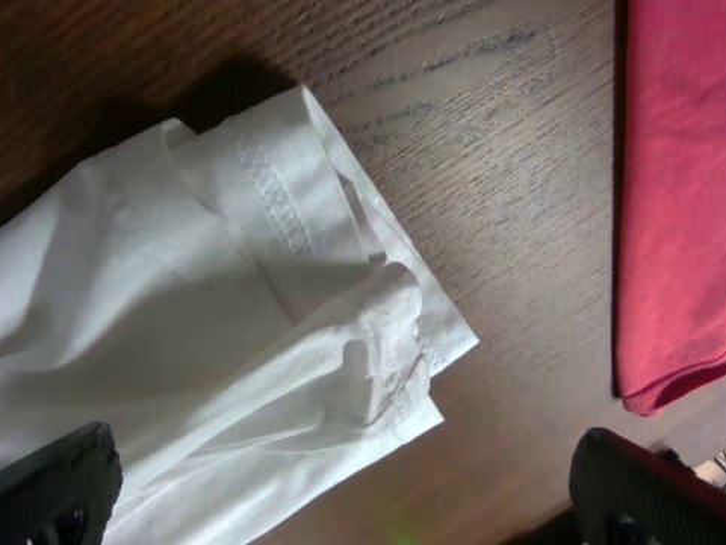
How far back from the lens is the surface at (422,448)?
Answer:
Depth: 23.4 centimeters.
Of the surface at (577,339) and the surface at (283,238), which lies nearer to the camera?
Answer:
It's the surface at (283,238).
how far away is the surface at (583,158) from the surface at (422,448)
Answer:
That's roughly 14.6 centimeters.
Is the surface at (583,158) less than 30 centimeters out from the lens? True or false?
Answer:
true
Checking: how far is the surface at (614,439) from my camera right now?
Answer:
Maybe 8.7 centimeters.
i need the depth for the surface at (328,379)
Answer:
Approximately 14.1 centimeters.
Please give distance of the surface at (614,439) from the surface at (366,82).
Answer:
It's about 9.9 centimeters.
